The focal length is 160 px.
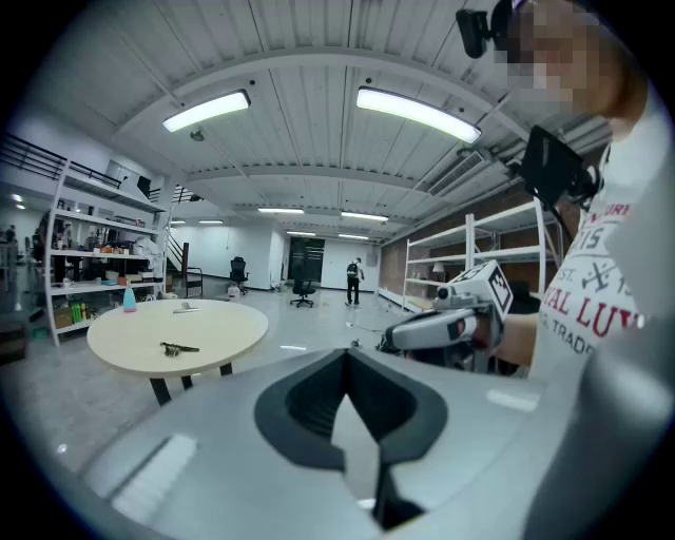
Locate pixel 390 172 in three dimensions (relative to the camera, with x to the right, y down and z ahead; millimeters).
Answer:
(883, -1697, 2456)

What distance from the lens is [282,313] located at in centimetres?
329.4

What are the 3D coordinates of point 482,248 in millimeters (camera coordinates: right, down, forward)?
(2330, -349, 2085)

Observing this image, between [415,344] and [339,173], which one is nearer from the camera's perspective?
[415,344]

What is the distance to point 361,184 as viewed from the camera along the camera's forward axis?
2.984 metres

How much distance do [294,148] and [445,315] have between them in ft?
9.077

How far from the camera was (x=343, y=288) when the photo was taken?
234.66 inches

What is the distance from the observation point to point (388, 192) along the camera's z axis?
3.180 meters

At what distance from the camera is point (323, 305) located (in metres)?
4.361

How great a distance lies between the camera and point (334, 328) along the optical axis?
2880 mm

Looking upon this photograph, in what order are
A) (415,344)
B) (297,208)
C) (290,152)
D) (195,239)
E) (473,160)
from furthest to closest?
(195,239) > (297,208) > (290,152) > (473,160) > (415,344)

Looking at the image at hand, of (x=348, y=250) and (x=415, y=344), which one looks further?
(x=348, y=250)

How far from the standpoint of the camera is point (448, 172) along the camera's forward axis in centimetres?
189.2

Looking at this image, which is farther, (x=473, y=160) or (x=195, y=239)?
(x=195, y=239)

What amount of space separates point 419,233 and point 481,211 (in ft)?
7.417

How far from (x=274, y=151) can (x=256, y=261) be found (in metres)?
3.888

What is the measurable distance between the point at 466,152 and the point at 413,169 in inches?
44.06

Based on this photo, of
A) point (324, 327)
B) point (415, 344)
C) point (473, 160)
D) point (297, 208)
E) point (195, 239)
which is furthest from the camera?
point (195, 239)

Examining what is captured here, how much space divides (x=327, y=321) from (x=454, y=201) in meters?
3.490

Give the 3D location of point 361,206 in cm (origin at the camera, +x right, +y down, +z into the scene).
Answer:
(56.2, -168.7, 403.6)

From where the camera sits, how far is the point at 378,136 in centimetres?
168.6

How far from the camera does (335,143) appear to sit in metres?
1.915

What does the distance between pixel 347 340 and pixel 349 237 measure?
4142 mm
